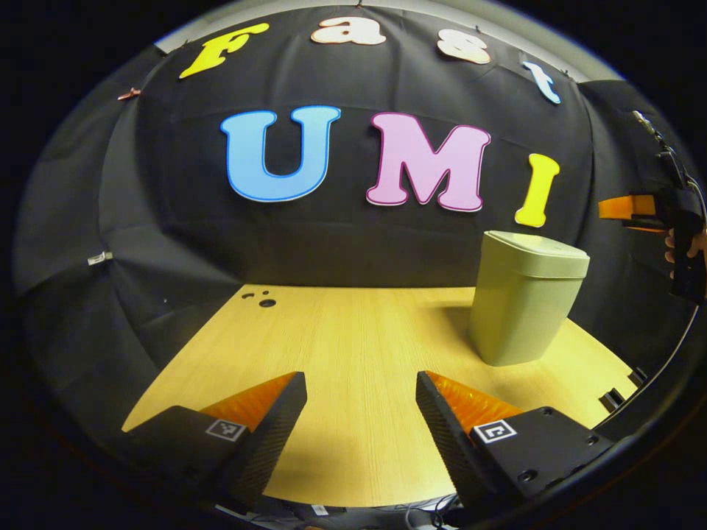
Please compare the surface at (231,241) and the garbage bin at (519,308) and say which is nearer to the camera.
=> garbage bin at (519,308)
Tell me the distance between the camera and the wooden worktop at (349,347). [centimetres] Number only.
=> 49.9
Depth to the surface at (361,270), please. [centimetres] Number only.
=> 73.0
Estimate how far from the lens the surface at (403,258) is. [centimetres] Number only.
=> 70.7
How much is the distance from the garbage bin at (519,308) to the wooden worktop at (349,347) in centimetres? Number only.
=> 36.7
Between the surface at (213,371) and the surface at (183,239), which is at greater depth?
=> surface at (183,239)
Looking at this photo, would you say the surface at (565,264) is nearer to the camera than the surface at (230,249)?
=> Yes
